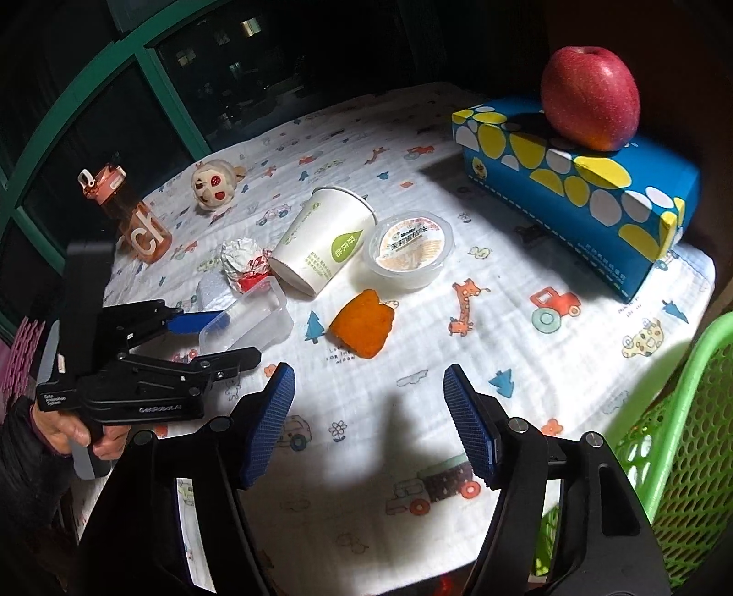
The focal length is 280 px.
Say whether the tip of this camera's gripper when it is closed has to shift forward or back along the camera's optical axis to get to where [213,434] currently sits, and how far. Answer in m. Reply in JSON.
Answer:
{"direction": "back", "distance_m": 0.060}

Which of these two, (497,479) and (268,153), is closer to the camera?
(497,479)

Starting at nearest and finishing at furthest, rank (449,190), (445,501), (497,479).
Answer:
(497,479) → (445,501) → (449,190)

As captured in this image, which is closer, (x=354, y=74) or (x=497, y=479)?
(x=497, y=479)

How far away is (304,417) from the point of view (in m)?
0.184

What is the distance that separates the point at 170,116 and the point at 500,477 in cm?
74.7

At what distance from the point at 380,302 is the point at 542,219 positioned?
6.34 inches

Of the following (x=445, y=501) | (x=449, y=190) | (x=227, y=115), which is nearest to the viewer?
(x=445, y=501)

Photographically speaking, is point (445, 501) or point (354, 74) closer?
point (445, 501)

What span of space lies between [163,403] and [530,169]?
0.297m

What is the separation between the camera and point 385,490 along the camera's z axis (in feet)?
0.452

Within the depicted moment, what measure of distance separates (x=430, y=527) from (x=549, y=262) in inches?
8.19

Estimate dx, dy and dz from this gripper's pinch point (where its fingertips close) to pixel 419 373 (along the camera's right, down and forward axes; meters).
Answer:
(0.032, 0.014, 0.051)

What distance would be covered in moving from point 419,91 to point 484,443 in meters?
0.697

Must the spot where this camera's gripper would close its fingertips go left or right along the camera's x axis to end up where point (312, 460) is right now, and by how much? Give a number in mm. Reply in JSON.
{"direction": "left", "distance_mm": 39}

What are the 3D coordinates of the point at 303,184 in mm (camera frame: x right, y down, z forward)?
(-98, -167, 392)

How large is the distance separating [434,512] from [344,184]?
363 millimetres

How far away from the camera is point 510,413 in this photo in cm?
14.3

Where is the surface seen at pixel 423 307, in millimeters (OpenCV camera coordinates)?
(41, 9, 211)

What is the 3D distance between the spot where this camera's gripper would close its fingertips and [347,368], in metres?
0.074

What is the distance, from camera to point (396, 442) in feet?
0.511

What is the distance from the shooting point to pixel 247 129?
543mm

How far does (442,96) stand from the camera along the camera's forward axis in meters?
0.494

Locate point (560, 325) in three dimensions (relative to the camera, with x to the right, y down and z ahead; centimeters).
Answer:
(13.2, 2.0, 16.1)

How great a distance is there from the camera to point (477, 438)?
0.253 ft

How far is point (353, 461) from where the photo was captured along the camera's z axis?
15.5 cm

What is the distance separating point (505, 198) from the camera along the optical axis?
0.244 meters
